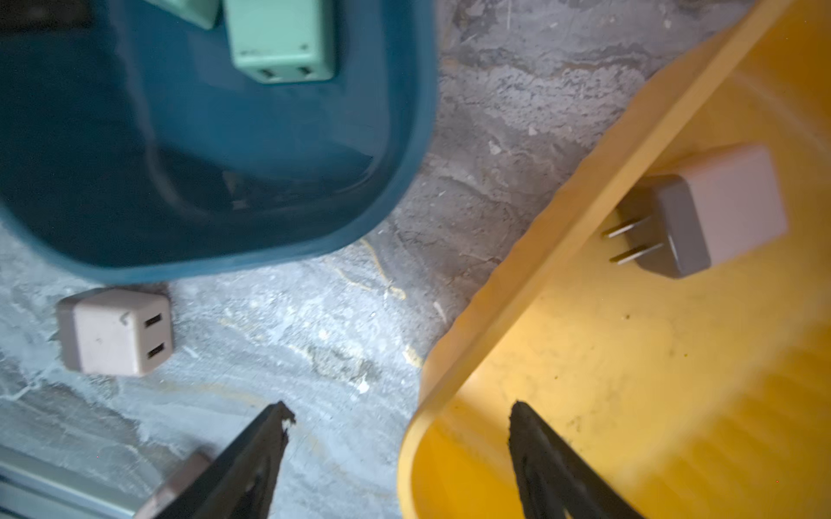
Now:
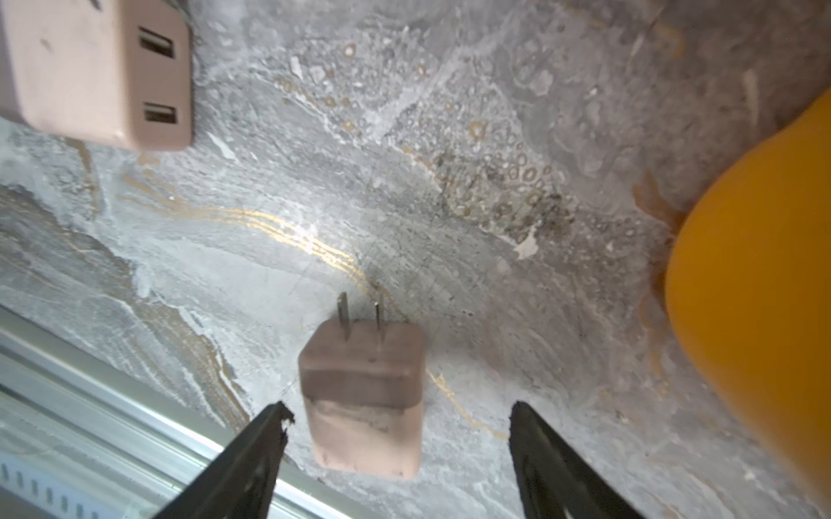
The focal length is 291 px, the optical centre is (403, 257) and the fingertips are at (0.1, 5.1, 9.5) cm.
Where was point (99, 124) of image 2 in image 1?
[124, 370]
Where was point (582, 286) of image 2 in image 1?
[396, 403]
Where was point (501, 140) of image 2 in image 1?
[336, 338]
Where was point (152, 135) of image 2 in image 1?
[151, 364]
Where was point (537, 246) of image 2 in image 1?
[368, 386]
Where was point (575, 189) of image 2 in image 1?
[378, 357]
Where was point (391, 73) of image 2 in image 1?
[276, 312]
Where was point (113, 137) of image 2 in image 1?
[131, 374]
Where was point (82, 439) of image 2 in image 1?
out of view
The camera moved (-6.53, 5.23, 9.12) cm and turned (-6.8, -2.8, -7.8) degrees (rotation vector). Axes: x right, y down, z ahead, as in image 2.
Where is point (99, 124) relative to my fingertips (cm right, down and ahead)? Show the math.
In image 1: (124, 370)
Lens distortion: small, but non-square pixels can throw off triangulation
Depth by eye ≈ 8.2 cm
Right of the camera ≈ -8.6 cm
Down from the camera ≈ -3.5 cm
Offset = (right, down, depth) - fingertips = (-8.6, -3.5, 8.2) - (0.1, 5.1, 9.5) = (-8.7, -8.6, -1.3) cm
Between the fingers? no
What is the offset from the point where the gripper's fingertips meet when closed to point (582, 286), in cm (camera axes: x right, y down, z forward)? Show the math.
In image 1: (396, 403)
Lens distortion: small
With the camera's turn undone = (396, 403) rotated by (6.8, 2.8, 7.8) degrees = (394, 361)
Parallax in x = 394 - 582 = -188 px
Pixels from centre = 394 - 403 = -9 px
Depth = (focal length * move right - pixels from centre * move ahead) / parallax = (291 * (-6.53) - (-9) * 9.12) / (-188) = (-1900.23 - (-82.08)) / (-188) = -1818.15 / (-188) = 9.7 cm
Right of the camera = (x - centre x) * depth / focal length = (582 - 403) * 9.7 / 291 = 6.0 cm
Down from the camera = (y - centre y) * depth / focal length = (286 - 257) * 9.7 / 291 = 1.0 cm
Offset = (right, down, depth) - fingertips = (6.0, 1.0, 9.7) - (0.1, 5.1, 9.5) = (5.9, -4.1, 0.2) cm
Between the fingers? no
